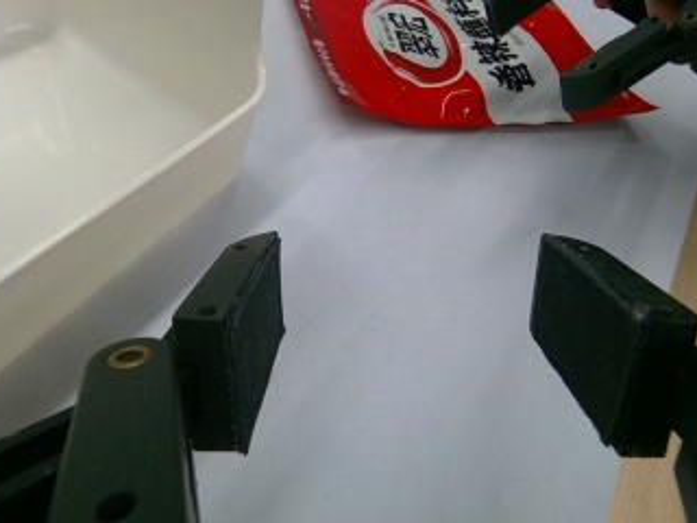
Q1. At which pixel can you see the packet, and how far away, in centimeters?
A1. (445, 66), 29 centimeters

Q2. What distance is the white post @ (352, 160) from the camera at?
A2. Not in this picture.

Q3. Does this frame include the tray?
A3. Yes.

